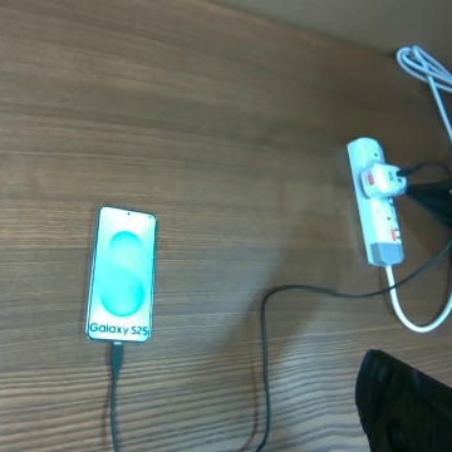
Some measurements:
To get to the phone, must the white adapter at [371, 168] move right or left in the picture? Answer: left
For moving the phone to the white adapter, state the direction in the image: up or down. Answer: up
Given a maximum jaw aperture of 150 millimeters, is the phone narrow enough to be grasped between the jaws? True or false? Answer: true
